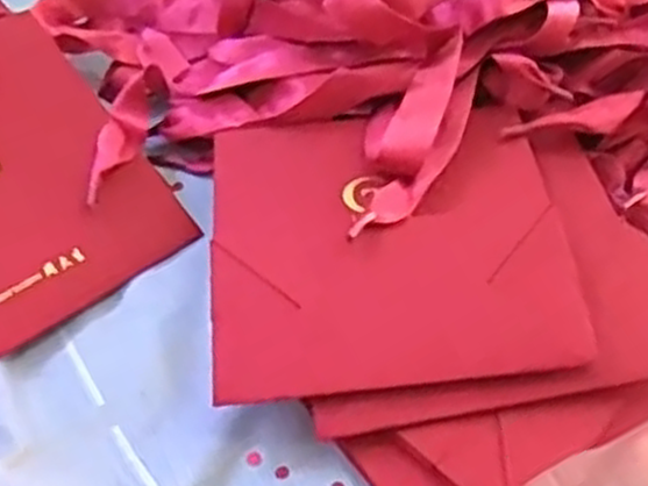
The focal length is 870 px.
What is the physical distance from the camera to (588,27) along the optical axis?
1.349 feet

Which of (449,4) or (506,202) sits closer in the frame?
(506,202)

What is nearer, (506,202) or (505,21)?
(506,202)

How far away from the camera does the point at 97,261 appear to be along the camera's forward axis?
15.08 inches

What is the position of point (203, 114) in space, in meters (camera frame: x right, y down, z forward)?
(-0.059, -0.063, 0.431)

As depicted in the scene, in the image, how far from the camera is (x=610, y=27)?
412 millimetres

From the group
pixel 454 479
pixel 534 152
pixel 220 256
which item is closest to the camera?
pixel 454 479

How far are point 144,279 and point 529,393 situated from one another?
0.173 metres

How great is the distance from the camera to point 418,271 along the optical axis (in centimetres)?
33.6

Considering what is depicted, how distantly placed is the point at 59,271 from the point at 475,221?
0.581 ft

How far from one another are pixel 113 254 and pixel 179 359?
6.1 centimetres

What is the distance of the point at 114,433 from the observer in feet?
1.095

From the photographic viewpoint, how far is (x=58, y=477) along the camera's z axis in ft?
1.038

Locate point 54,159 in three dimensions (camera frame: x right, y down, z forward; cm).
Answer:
(-12.1, -3.7, 39.7)

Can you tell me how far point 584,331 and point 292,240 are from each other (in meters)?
0.117

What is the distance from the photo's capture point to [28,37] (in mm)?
417

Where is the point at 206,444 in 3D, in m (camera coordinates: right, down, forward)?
(-0.044, 0.075, 0.328)

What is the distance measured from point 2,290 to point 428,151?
18.6cm

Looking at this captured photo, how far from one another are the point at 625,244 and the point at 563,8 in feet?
0.387

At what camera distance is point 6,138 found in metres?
0.394

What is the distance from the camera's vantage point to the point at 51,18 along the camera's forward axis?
18.67 inches

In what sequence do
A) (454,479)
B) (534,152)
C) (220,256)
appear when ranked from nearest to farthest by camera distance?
1. (454,479)
2. (220,256)
3. (534,152)

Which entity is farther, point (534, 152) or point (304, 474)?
point (534, 152)
